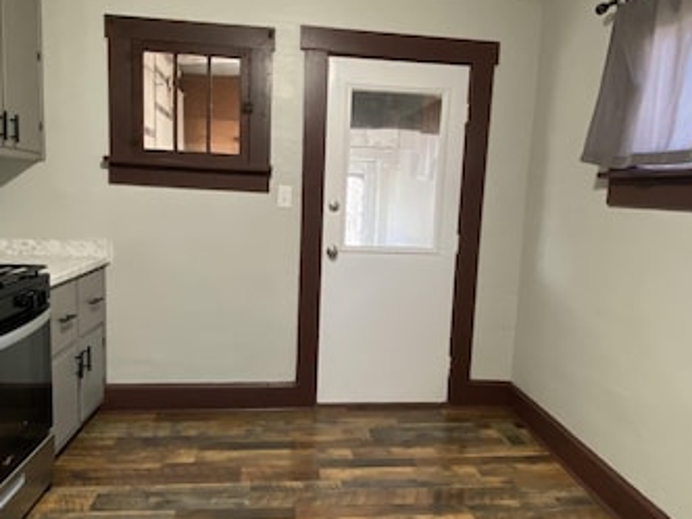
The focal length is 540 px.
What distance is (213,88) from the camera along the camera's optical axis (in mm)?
2907

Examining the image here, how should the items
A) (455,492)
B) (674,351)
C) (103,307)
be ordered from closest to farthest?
1. (674,351)
2. (455,492)
3. (103,307)

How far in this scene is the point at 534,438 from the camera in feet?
9.53

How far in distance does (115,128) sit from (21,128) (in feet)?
1.43

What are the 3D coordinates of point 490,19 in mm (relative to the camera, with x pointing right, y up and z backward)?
(818, 1352, -3019)

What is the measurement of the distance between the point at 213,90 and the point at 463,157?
1.45 meters

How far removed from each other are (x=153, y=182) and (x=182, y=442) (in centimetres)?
137

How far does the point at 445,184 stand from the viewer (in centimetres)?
312

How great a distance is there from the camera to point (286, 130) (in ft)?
9.73

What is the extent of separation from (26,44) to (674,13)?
9.20 feet

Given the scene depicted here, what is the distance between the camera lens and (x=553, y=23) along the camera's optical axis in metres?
2.92

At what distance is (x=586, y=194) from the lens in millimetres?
2537

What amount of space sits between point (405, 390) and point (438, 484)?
874 mm

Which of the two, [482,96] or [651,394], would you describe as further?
[482,96]

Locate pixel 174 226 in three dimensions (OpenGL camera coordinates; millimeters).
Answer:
(-946, 185, -2977)

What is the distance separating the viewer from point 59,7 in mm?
2759

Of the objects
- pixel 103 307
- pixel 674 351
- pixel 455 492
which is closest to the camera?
pixel 674 351

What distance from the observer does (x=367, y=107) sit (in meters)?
3.03

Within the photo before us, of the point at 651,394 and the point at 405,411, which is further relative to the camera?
the point at 405,411

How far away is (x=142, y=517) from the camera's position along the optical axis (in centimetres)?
209

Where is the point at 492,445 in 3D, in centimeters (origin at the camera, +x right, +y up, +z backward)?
(77, -97, -282)

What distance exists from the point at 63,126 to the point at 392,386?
91.9 inches

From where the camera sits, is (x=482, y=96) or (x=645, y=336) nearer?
(x=645, y=336)
